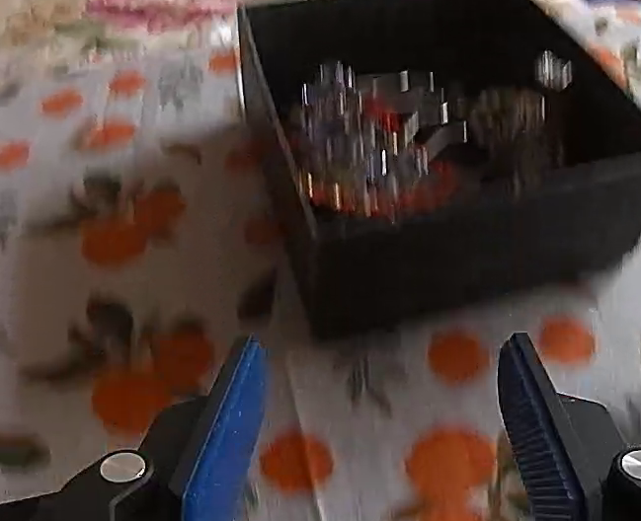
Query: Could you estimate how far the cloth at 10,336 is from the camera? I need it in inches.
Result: I'd estimate 7.7 inches.
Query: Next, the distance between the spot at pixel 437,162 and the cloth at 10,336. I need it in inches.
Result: About 6.7 inches.
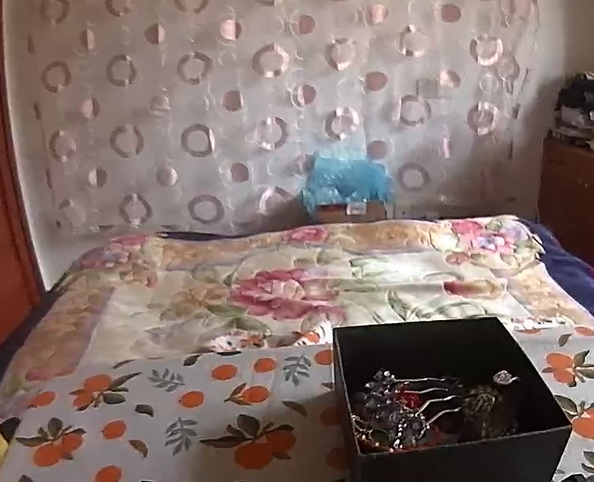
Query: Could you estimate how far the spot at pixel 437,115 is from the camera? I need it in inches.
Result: I'd estimate 80.4 inches.
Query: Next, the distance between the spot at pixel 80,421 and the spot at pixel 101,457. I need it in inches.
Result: About 2.0 inches.
